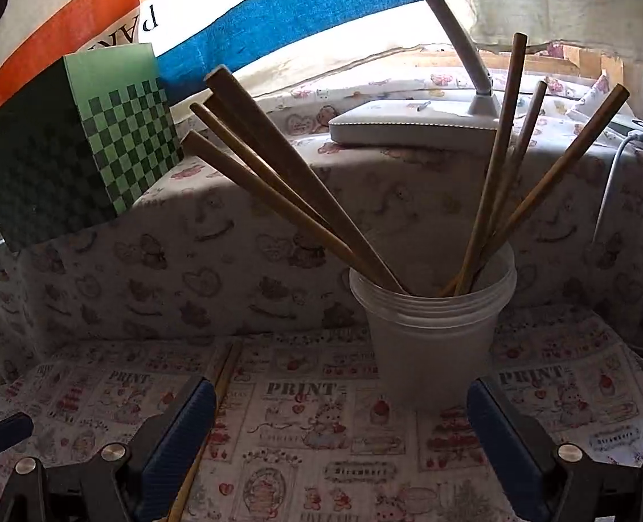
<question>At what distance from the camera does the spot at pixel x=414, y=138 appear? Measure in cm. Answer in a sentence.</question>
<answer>The z-distance from the camera to the spot at pixel x=414, y=138 is 21.5 cm.</answer>
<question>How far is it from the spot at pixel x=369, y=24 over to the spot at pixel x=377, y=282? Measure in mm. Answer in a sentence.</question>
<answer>A straight line from the spot at pixel x=369, y=24 to the spot at pixel x=377, y=282 would be 238 mm long.</answer>
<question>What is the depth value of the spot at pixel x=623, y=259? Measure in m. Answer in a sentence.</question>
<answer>The distance from the camera to the spot at pixel x=623, y=259 is 0.229 m.</answer>
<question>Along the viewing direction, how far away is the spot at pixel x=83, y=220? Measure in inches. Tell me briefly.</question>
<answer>The depth of the spot at pixel x=83, y=220 is 9.1 in.</answer>
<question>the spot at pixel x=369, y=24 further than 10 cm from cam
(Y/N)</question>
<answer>Y</answer>
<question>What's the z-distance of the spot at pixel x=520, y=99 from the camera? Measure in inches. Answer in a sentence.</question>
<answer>Relative to the camera, the spot at pixel x=520, y=99 sits at a depth of 10.8 in.</answer>
